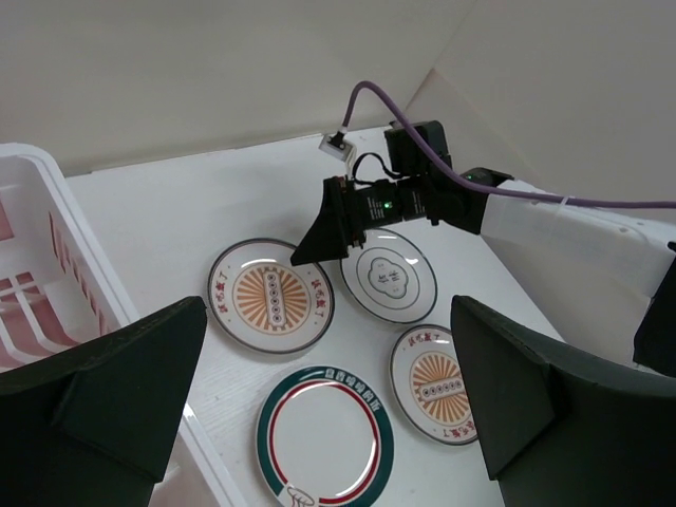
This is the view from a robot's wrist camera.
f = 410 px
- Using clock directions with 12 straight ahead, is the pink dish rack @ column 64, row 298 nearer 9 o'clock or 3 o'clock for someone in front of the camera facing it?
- 3 o'clock
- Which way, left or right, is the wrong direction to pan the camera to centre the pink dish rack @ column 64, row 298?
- right
